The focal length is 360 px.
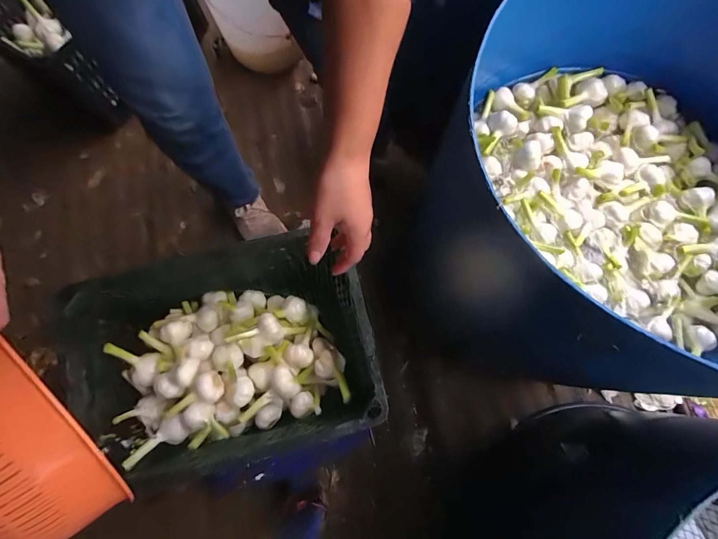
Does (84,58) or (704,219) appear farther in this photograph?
(84,58)

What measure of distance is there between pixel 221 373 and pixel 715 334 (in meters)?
0.779

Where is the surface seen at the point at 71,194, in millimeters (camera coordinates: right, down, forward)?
(-740, -193, 938)

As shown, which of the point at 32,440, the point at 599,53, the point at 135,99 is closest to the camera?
the point at 32,440

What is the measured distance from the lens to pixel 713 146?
646 mm

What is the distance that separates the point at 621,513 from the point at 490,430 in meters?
0.349

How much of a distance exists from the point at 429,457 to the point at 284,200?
683mm

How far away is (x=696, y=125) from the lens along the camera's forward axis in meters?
0.652

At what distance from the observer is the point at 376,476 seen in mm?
773

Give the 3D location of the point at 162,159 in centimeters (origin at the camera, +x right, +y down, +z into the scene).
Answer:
(-52.0, -29.1, 96.5)

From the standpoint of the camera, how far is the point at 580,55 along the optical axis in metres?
0.724

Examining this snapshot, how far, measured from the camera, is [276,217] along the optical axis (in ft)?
2.963

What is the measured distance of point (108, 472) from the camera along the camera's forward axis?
0.251 meters

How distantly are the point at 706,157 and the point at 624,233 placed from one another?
226 mm

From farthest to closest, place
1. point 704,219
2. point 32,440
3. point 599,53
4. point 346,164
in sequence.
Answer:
point 599,53 > point 704,219 > point 346,164 > point 32,440

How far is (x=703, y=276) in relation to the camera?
58.8 cm

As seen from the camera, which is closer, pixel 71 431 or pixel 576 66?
pixel 71 431

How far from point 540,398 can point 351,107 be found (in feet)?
2.569

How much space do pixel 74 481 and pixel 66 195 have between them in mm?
952

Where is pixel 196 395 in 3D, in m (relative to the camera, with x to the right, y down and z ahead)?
(-0.249, 0.193, 0.559)

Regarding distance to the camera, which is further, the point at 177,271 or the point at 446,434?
the point at 177,271

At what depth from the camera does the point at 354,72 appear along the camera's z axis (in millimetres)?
283

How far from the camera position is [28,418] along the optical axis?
0.227 metres
